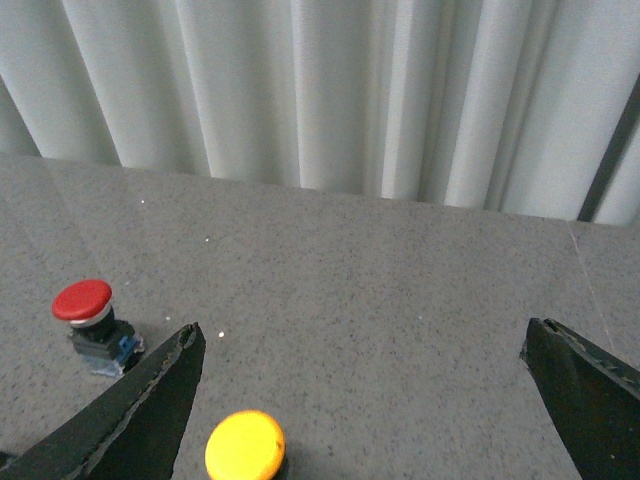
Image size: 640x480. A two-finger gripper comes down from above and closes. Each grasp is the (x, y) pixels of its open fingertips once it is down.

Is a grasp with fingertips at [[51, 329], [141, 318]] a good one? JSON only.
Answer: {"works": true}

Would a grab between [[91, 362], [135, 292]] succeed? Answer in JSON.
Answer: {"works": true}

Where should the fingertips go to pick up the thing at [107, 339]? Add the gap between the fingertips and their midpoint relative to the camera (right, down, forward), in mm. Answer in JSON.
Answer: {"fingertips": [[52, 344], [134, 305]], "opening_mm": 61, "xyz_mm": [-172, 61, 302]}

